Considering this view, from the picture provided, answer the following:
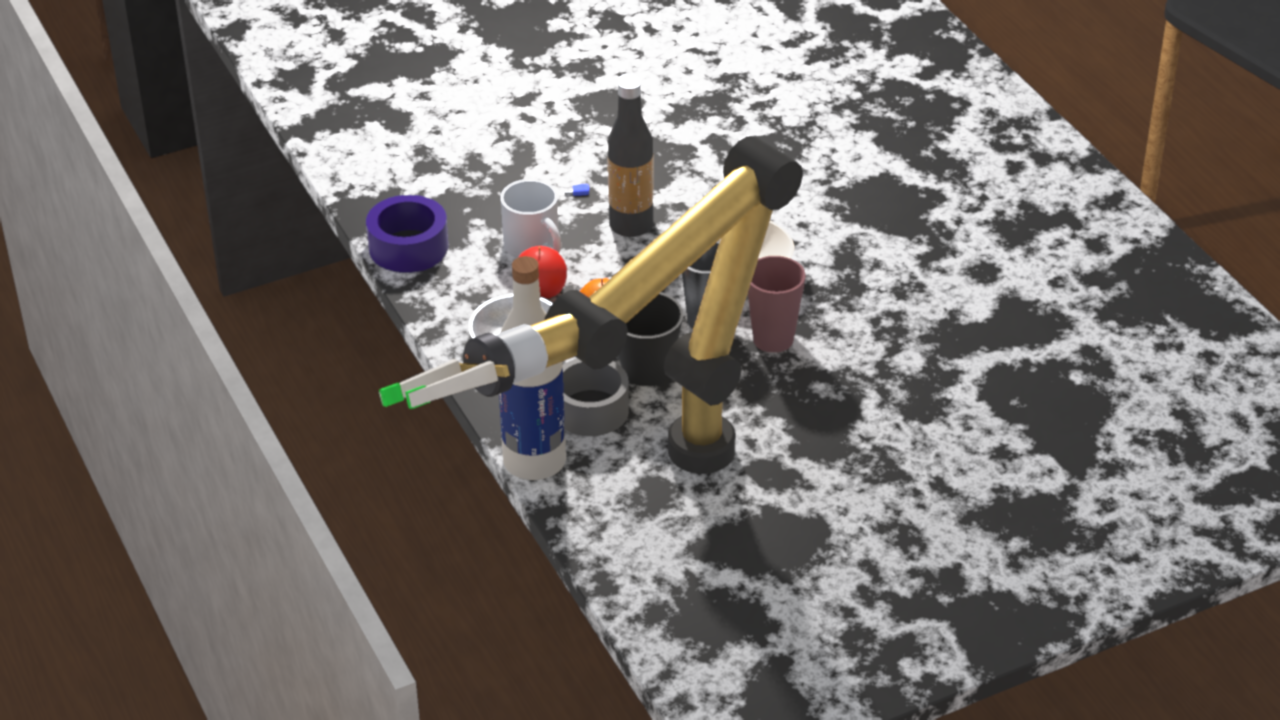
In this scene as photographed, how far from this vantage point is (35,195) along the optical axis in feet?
11.535

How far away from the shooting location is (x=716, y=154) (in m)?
3.510

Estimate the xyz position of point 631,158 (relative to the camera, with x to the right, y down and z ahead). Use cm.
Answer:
(-1.1, -26.1, 328.8)

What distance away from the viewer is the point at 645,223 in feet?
11.049

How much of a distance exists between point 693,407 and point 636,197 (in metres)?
0.446

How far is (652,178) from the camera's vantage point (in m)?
3.336

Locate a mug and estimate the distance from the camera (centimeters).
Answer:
(530,216), 329.2 centimeters

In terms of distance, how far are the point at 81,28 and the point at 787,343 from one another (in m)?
2.147

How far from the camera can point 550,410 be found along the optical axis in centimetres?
296.3

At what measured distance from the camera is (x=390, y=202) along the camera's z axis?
335.6 centimetres

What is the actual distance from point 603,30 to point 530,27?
4.27 inches

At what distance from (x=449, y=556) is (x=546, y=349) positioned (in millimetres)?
1154

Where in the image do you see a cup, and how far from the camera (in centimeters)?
(651, 340), 308.4 centimeters

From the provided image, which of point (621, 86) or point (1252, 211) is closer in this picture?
point (621, 86)

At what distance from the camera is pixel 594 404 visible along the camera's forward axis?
10.025 ft

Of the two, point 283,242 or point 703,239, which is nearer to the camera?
point 703,239

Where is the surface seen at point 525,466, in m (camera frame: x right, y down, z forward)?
(-0.136, 0.127, 3.014)

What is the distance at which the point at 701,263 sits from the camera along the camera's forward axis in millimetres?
3216

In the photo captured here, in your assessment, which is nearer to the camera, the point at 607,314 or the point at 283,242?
the point at 607,314
